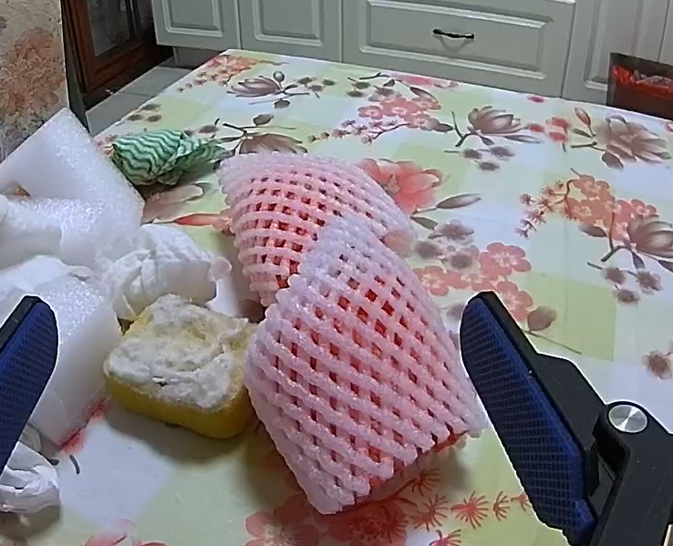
Q1. I want to know how far the green cloth at (166, 151) is from the small red-lined box at (649, 87).
A. 845 mm
B. 1387 mm
A1. B

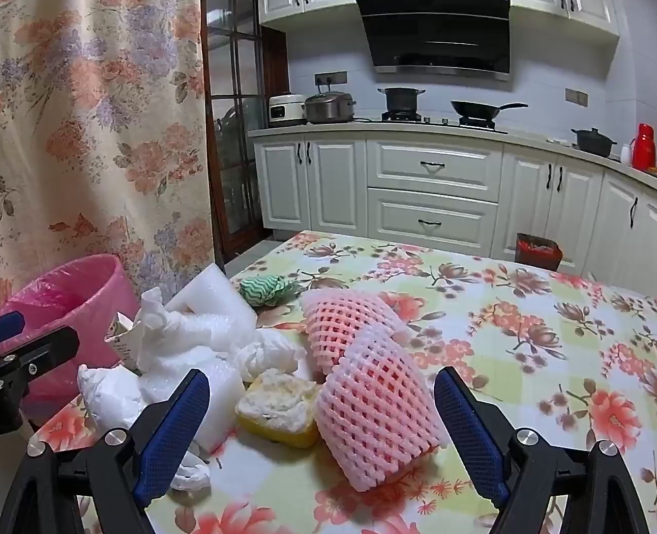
Q2. I want to know how far the yellow sponge at (277, 410) is from the spot at pixel (83, 159).
A. 842 mm
B. 505 mm
A2. B

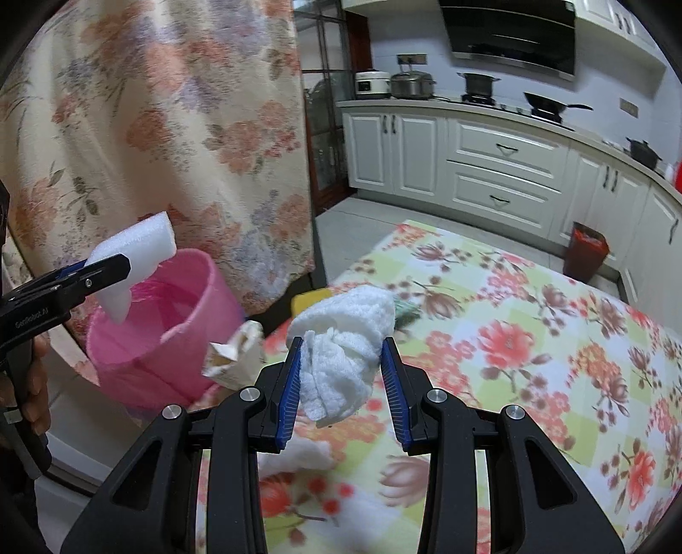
Q3. I want to know how far the foam block at (137, 252) is from the spot at pixel (413, 286).
A. 325 mm
B. 159 mm
A3. A

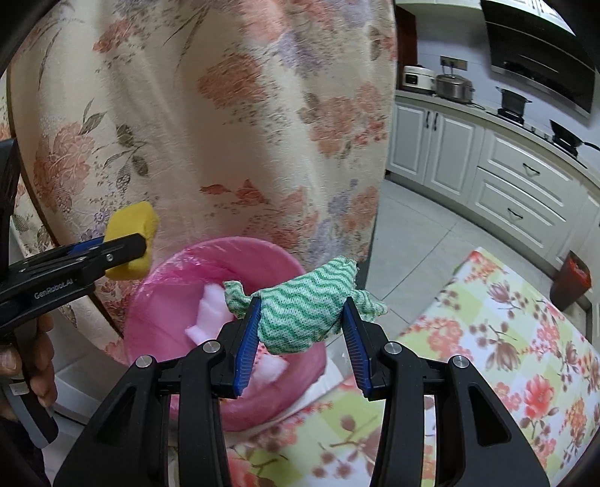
Q4. I want to know how far the sponge at (130, 221) is from the crumpled green-and-white cloth at (304, 315).
A. 746 mm
B. 162 mm
C. 348 mm
A4. B

